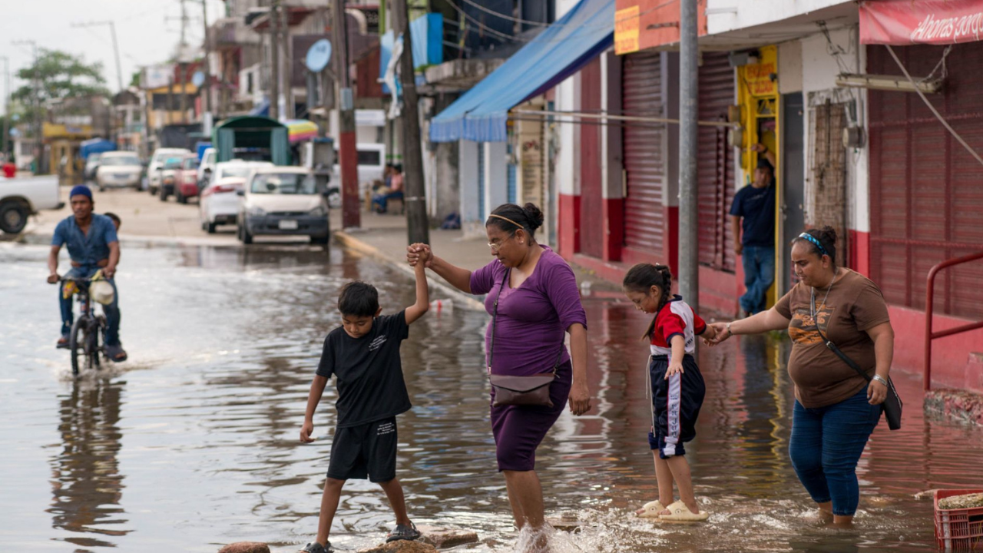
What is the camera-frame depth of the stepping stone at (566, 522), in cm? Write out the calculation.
Edges: (546, 518), (580, 525)
Actual size parallel to the image plane ≈ 16.8 cm
Size in pixels = √((580 - 546)² + (525 - 518)²) = 35 px
Focal length ≈ 1400 px
Distance from the camera = focal length × actual size / size in pixels = 1400 × 16.8 / 35 = 672.0 cm
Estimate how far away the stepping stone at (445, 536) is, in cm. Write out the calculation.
Edges: (419, 538), (478, 537)
Actual size parallel to the image plane ≈ 27.9 cm
Size in pixels = √((478 - 419)² + (538 - 537)²) = 59 px
Distance from the camera = focal length × actual size / size in pixels = 1400 × 27.9 / 59 = 662.0 cm
